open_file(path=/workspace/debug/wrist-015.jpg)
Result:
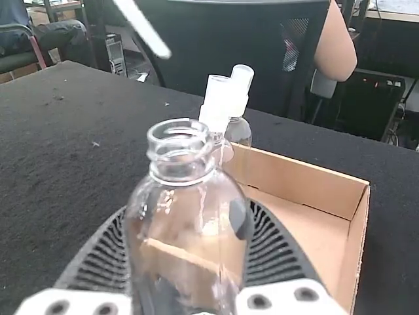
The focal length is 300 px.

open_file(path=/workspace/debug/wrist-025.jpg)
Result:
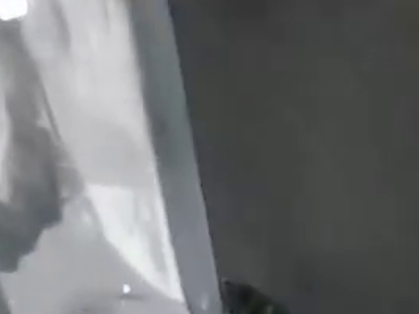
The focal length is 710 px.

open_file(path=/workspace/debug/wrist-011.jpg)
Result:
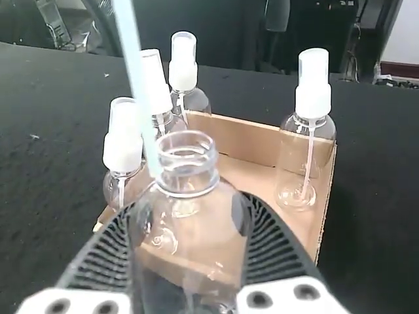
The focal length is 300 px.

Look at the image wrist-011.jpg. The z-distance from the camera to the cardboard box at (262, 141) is 0.31 m.
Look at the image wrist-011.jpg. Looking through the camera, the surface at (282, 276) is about 0.08 m away.
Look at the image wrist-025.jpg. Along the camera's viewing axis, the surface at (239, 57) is 0.13 m out.
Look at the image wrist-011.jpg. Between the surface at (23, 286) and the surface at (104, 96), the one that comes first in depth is the surface at (23, 286).
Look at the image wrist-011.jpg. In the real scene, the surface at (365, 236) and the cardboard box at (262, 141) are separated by 0.13 m, point to point.
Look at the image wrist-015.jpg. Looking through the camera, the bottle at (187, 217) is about 0.10 m away.
